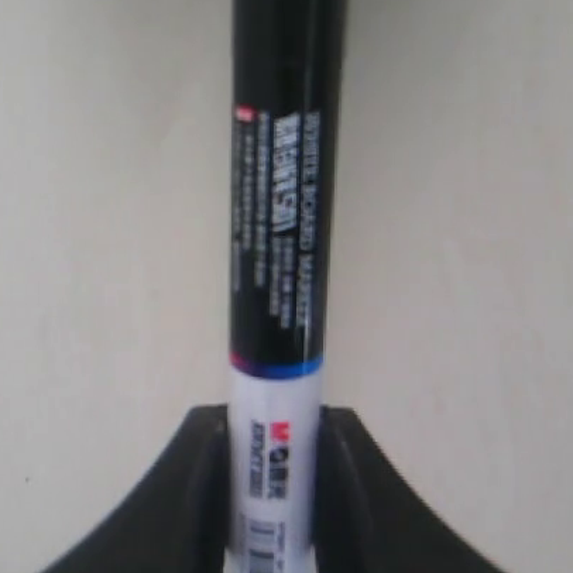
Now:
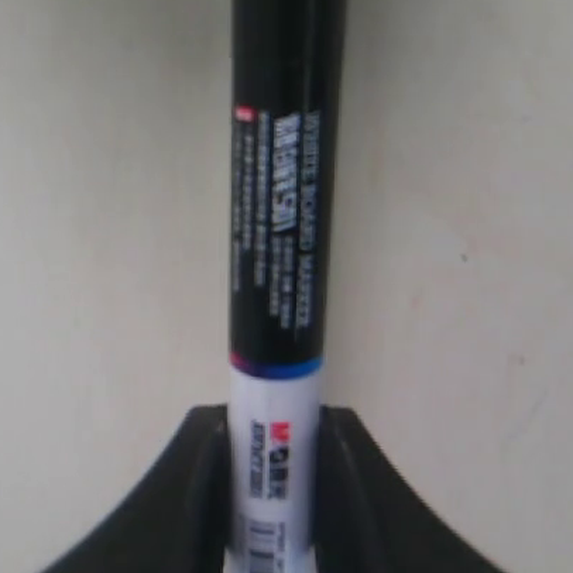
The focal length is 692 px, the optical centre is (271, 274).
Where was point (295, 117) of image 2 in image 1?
moved
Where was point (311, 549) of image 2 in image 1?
moved
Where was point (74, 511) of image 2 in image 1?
[54, 199]
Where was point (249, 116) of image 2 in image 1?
moved
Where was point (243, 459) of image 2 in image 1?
moved
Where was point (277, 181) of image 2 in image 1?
moved
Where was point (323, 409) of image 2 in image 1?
on the gripper
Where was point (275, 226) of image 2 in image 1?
moved
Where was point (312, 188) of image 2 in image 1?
moved
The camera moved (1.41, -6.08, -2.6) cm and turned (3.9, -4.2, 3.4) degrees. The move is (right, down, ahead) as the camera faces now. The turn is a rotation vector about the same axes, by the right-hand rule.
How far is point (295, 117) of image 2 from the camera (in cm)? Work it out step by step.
Match in image 1: it moved, so can't triangulate
Depth by eye ≈ 8.1 cm
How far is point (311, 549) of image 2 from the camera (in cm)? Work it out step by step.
Match in image 1: it moved, so can't triangulate
Depth by eye ≈ 11.1 cm
